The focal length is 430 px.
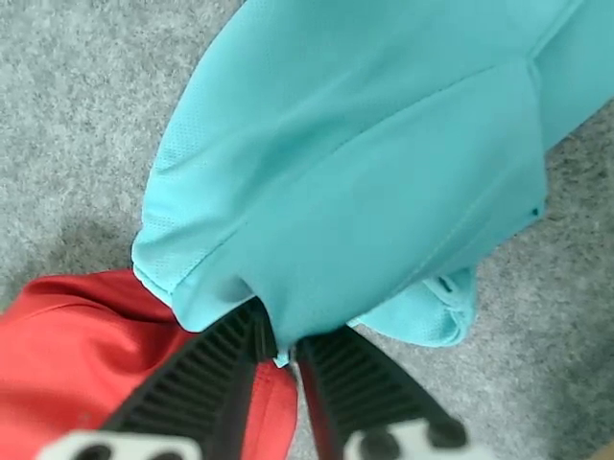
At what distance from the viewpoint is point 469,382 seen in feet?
0.637

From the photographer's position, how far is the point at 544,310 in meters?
0.182

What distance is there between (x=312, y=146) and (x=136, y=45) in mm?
108

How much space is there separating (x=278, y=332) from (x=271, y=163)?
5.8 cm

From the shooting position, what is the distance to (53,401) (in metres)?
0.183

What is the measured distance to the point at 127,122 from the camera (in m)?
0.205

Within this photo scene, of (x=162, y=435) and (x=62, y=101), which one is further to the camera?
(x=62, y=101)

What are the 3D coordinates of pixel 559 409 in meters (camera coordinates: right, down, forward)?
(0.110, 0.077, 0.187)

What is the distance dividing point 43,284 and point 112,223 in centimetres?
4.5

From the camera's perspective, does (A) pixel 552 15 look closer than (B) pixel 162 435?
No

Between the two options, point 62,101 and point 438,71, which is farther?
point 62,101

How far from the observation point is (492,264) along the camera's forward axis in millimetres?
182

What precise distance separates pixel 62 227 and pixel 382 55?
0.588 feet

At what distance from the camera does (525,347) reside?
0.186 meters

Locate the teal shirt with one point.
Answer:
(365,172)

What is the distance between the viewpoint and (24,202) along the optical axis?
22.7 cm

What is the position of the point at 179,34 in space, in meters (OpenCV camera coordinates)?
(-0.055, -0.086, 0.190)

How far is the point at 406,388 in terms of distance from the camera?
90mm
